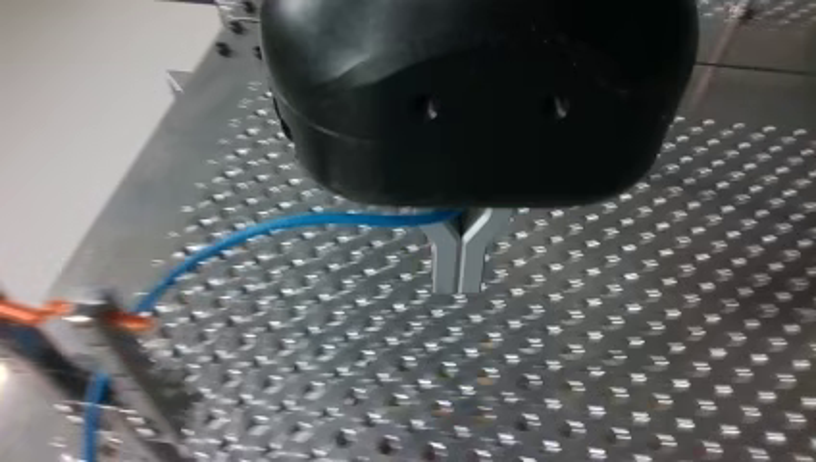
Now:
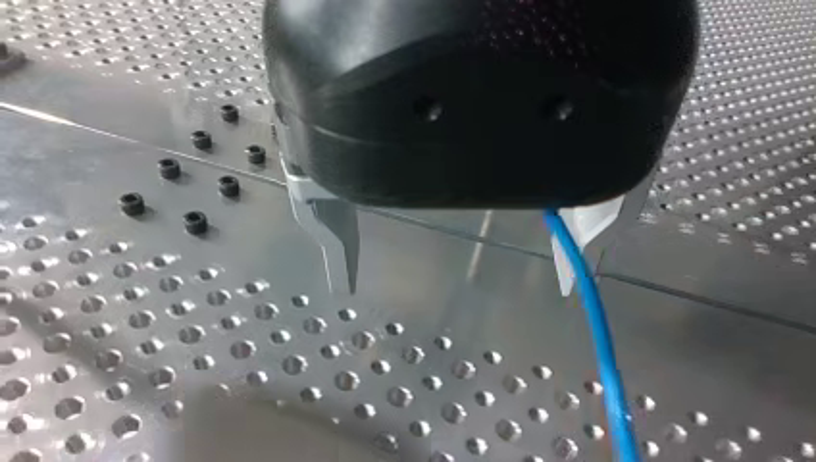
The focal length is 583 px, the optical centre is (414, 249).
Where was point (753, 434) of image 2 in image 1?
out of view
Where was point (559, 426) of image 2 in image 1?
out of view
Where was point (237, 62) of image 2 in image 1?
out of view
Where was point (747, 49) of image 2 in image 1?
out of view
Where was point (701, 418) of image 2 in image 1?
out of view
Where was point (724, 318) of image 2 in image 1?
out of view
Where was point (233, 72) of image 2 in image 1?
out of view
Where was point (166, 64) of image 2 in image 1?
out of view
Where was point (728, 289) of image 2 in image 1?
out of view
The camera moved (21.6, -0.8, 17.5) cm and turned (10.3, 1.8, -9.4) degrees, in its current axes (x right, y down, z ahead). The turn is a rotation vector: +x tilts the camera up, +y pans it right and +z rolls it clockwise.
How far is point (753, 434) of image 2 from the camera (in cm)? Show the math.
In image 1: out of view, so can't triangulate
Depth: about 22.3 cm
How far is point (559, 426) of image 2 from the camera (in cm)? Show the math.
In image 1: out of view, so can't triangulate
Depth: about 21.5 cm
